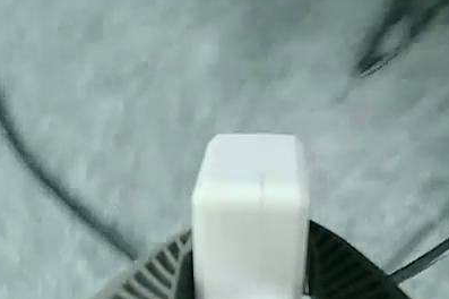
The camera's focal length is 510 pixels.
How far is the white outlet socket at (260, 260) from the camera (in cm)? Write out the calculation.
Actual span ≈ 2.3 cm
Opposite edges: (193, 260), (304, 260)
Span in pixels = 304 - 193 = 111 px
Depth = focal length * actual span / span in pixels = 510 * 2.3 / 111 = 10.6 cm
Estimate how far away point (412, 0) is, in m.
0.19
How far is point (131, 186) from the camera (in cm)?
22.5
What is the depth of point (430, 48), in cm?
19.5
